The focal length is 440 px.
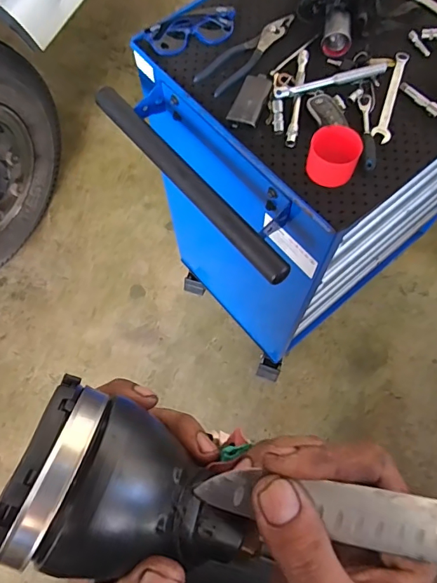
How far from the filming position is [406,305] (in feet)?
5.09

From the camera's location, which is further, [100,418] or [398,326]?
[398,326]

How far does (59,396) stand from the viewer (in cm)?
19.1

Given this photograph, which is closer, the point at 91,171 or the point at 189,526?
the point at 189,526

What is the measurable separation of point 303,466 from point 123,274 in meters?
1.47

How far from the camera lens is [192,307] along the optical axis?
158.0cm

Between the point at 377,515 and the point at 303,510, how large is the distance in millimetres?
36

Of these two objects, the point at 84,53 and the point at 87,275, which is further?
the point at 84,53

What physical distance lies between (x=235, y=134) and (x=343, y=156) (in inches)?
6.49

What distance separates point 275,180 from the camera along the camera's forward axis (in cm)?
62.6

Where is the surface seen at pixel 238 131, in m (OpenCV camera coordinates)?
(0.029, -0.235, 0.654)

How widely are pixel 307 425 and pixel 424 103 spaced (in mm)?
1032

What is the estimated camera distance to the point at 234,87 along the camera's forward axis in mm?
672

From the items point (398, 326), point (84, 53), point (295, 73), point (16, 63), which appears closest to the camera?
point (295, 73)

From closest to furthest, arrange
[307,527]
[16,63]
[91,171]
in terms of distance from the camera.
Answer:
[307,527] < [16,63] < [91,171]

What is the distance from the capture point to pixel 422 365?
147.4 cm

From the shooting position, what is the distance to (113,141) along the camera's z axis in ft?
5.93

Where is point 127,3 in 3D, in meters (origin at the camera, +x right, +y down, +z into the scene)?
(-0.447, -1.421, 2.193)

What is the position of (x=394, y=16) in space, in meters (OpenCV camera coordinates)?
(0.290, -0.454, 0.732)

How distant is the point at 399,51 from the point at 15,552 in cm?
80.7

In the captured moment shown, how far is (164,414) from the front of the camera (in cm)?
24.6

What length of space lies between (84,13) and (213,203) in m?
2.00

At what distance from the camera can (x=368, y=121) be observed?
65.1cm
